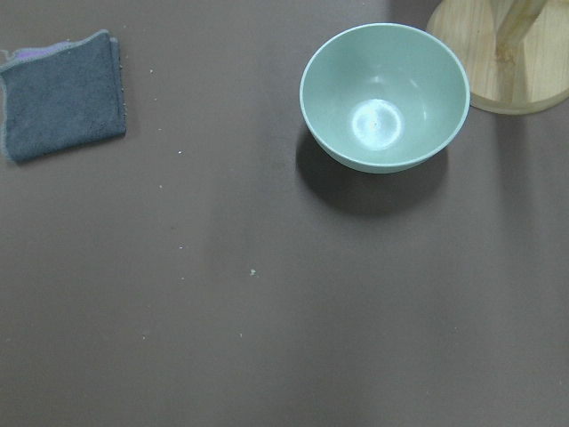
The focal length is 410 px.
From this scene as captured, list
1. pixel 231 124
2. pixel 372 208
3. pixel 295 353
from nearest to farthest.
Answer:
1. pixel 295 353
2. pixel 372 208
3. pixel 231 124

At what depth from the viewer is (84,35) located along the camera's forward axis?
1.477ft

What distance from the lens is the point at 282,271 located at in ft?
1.157

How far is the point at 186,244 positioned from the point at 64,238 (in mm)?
118

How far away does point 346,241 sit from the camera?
1.164 feet

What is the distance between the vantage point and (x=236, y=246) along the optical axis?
0.364 meters

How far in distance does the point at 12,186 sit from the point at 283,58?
29.8cm

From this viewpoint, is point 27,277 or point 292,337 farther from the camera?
point 27,277

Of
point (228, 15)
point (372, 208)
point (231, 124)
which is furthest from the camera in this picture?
point (228, 15)

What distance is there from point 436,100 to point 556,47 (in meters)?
0.134

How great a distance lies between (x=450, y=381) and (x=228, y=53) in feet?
1.190

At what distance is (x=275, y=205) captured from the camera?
37.1cm

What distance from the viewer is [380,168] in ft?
1.044

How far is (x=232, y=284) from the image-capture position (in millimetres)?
354

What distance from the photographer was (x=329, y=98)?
1.204 feet

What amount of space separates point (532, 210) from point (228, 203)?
26.2 cm

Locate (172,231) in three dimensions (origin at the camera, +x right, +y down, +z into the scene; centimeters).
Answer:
(-10.3, 1.8, 37.4)

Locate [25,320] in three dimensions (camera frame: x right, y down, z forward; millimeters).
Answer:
(-231, 96, 364)

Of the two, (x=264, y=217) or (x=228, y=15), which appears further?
(x=228, y=15)

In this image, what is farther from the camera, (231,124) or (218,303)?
(231,124)

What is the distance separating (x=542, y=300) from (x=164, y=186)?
33.8cm

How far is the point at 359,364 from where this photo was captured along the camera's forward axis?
32.5cm

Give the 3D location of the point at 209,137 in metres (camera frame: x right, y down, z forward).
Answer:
(-0.074, -0.072, 0.398)
